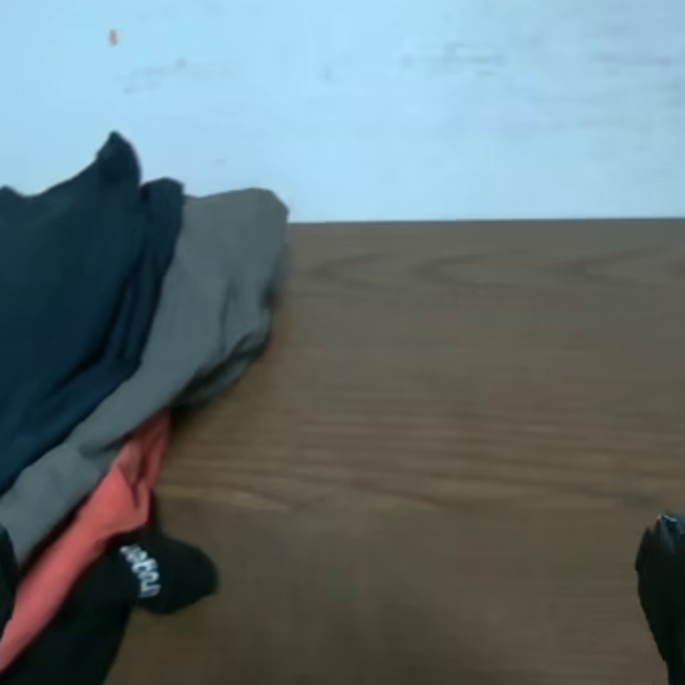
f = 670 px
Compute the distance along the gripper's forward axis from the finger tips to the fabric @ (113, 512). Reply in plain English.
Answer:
Approximately 141 mm.
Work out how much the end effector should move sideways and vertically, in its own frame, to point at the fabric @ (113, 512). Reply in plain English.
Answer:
Go 90 mm to the left and 122 mm down.
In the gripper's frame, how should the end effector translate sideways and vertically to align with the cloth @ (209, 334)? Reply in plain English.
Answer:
The sideways and vertical offset from the gripper's axis to the cloth @ (209, 334) is 69 mm to the left and 103 mm down.
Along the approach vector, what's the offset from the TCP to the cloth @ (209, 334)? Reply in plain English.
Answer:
266 mm in the pointing direction.
